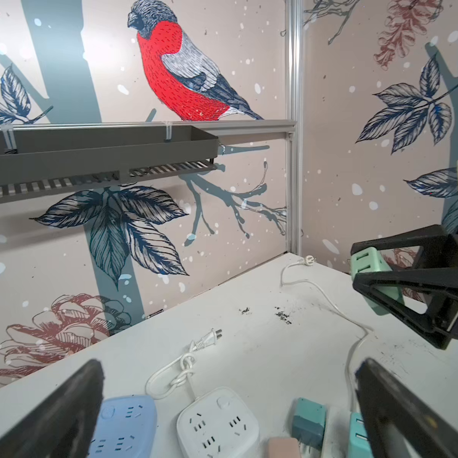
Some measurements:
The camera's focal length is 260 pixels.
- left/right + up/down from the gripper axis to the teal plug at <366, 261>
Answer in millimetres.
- It's 131 mm right and 50 mm down.
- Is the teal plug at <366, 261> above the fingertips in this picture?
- Yes.
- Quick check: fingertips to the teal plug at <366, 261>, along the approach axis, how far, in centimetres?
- The teal plug at <366, 261>: 13.7 cm.
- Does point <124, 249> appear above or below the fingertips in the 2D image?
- Point <124, 249> appears above the fingertips in the 2D image.
